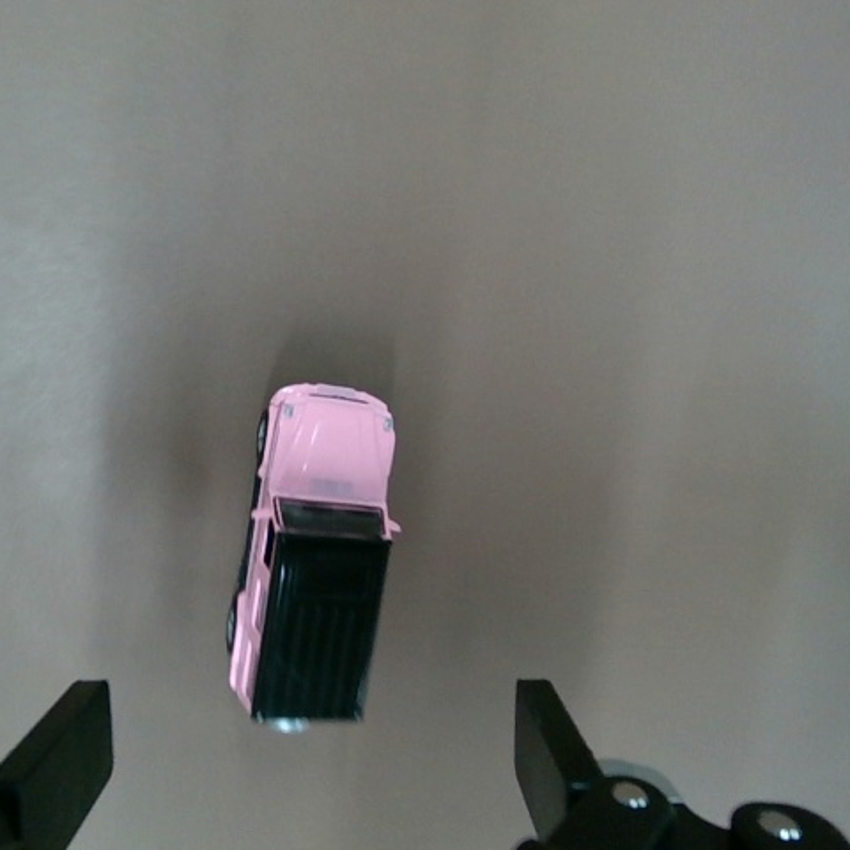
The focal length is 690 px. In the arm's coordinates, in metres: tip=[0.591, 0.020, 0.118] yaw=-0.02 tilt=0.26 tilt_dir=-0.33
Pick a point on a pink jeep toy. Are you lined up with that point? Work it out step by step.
Pink jeep toy: at (303, 615)
Where the gripper would land: (272, 575)
Offset right in the image: about 0.010 m
Offset up in the image: about -0.016 m
Image right, in the arm's axes = (cos(yaw), sin(yaw)) = (cos(-0.02), sin(-0.02)) = (1.000, -0.020)
Image up, in the arm's axes = (-sin(yaw), cos(yaw)) = (0.020, 1.000)
Move = offset right * image right + offset up * image up = 0.010 * (1.000, -0.020) + (-0.016) * (0.020, 1.000) = (0.010, -0.016) m
New position = tip + move = (0.591, 0.020) + (0.010, -0.016) = (0.601, 0.004) m
Distance to move = sqrt(0.010^2 + (-0.016)^2) = 0.019 m
Lined up (within 0.02 m)? 0.019 < 0.02, so yes
